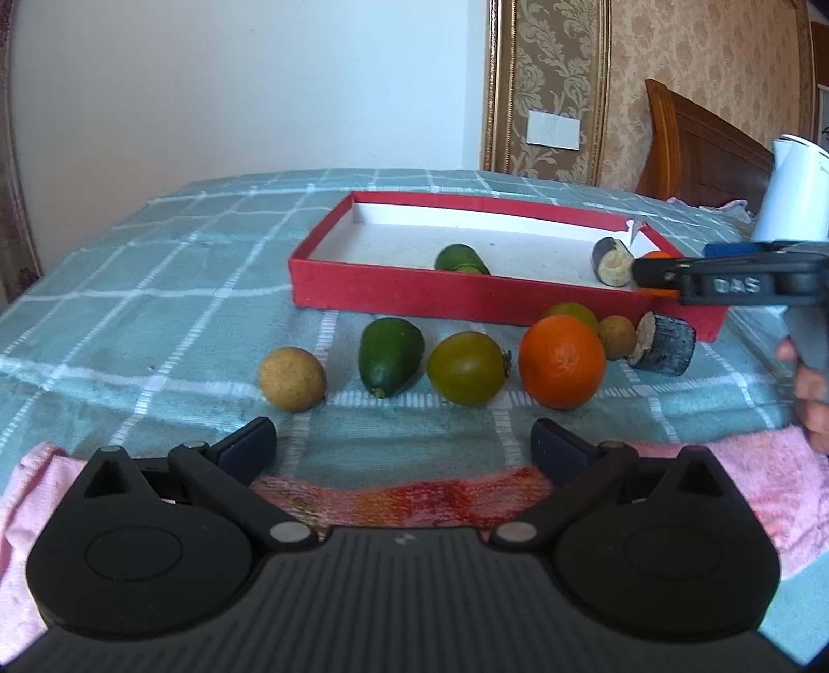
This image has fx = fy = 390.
(1) If the robot picked up the green tomato near column 467, row 367, would it need to carry it left or right to reach the tan round fruit near column 291, row 377?
Solution: left
(2) Is the dark green avocado-shaped fruit near column 392, row 344 too wide to fit between gripper fingers opened all the way to 1 centimetre?
Solution: yes
(3) Assess: is the green tomato near column 467, row 367 too wide for a finger spread of 2 centimetres?
Solution: yes
